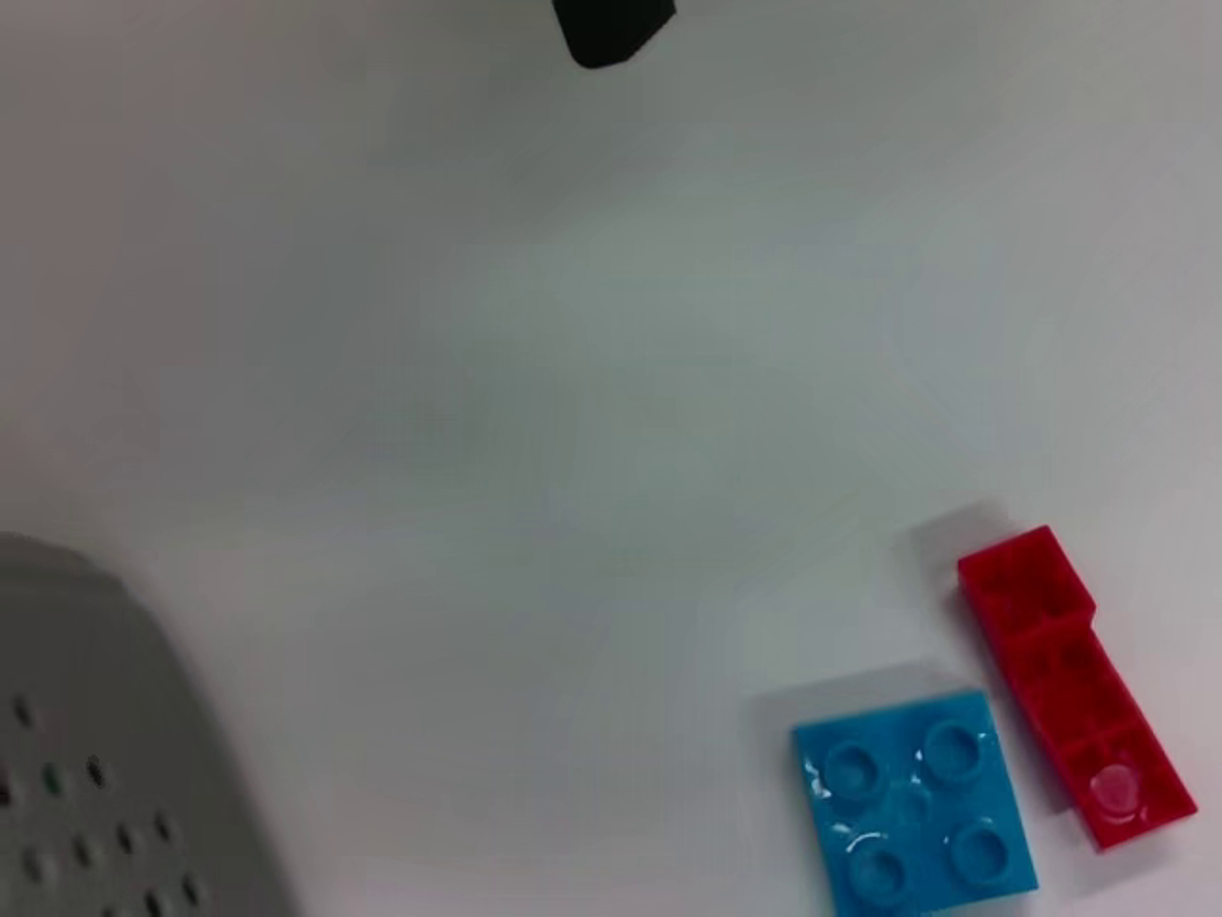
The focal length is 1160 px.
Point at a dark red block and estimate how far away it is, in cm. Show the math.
Position in the image: (1033, 606)
Opposite edges: (1001, 544), (1145, 832)
Size in pixels = sqrt((1145 - 1001)^2 + (832 - 544)^2) = 322 px
Physical size ≈ 4.8 cm
Depth = focal length * physical size / size in pixels = 1160 * 4.8 / 322 = 17.3 cm
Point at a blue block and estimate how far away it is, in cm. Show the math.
Position in the image: (909, 791)
Opposite edges: (819, 832), (1011, 784)
Size in pixels = sqrt((1011 - 819)^2 + (832 - 784)^2) = 198 px
Physical size ≈ 3.1 cm
Depth = focal length * physical size / size in pixels = 1160 * 3.1 / 198 = 18.2 cm
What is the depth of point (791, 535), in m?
0.204
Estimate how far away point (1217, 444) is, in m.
0.195
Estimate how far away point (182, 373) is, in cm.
22.8
